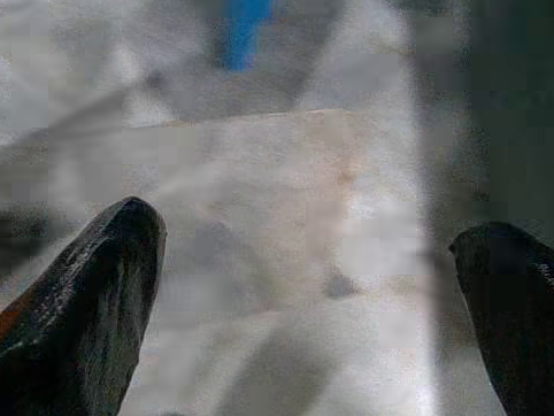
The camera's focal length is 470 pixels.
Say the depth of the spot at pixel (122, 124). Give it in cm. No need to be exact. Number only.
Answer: 66
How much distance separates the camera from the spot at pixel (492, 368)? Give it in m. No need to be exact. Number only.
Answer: 0.09
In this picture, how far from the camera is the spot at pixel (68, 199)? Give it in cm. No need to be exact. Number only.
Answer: 62
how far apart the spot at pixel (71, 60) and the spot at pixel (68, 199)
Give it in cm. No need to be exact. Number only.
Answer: 22
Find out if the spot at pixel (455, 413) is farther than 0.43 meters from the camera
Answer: Yes
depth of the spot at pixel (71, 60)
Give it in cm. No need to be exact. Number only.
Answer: 69
